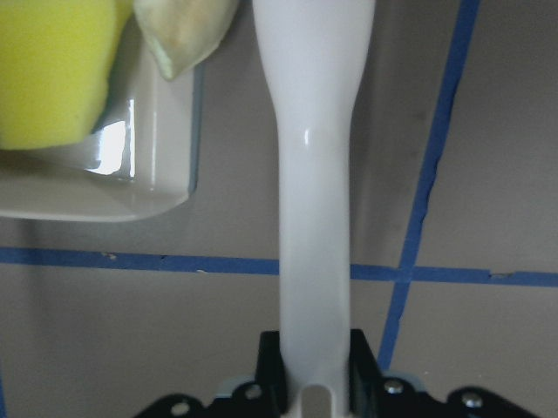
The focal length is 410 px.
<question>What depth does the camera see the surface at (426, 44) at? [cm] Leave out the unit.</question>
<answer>19.7</answer>
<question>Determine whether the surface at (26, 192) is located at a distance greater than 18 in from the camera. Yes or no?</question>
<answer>No</answer>
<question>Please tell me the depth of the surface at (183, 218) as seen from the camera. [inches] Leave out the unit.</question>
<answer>8.5</answer>
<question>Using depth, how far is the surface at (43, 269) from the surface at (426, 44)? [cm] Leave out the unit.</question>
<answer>23.1</answer>
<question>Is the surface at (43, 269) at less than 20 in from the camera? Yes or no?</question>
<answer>Yes</answer>
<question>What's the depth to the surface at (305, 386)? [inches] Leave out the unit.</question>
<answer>5.3</answer>
